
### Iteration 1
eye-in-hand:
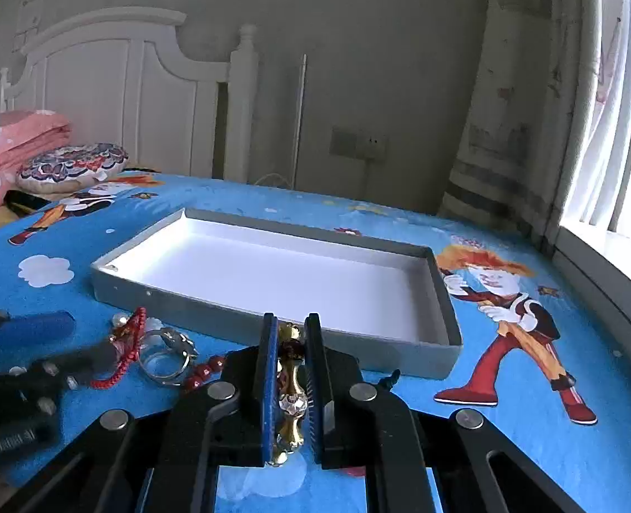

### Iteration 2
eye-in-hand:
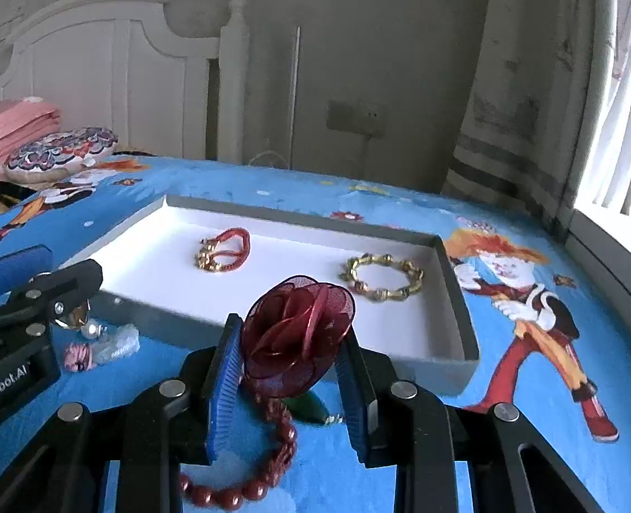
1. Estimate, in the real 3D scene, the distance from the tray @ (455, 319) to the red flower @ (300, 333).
177 millimetres
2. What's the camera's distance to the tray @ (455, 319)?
237 millimetres
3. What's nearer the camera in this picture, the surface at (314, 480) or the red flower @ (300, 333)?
the red flower @ (300, 333)
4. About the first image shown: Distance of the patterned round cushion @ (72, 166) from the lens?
740 millimetres
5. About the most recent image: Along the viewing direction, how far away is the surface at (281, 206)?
438 millimetres
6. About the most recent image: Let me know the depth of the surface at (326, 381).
199 millimetres
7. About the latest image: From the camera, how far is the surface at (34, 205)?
360 millimetres
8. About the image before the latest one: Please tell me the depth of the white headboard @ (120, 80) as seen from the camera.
1006 millimetres
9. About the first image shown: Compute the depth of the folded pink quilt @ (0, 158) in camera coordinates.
766 millimetres
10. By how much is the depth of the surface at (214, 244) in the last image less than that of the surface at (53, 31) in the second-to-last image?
616 millimetres
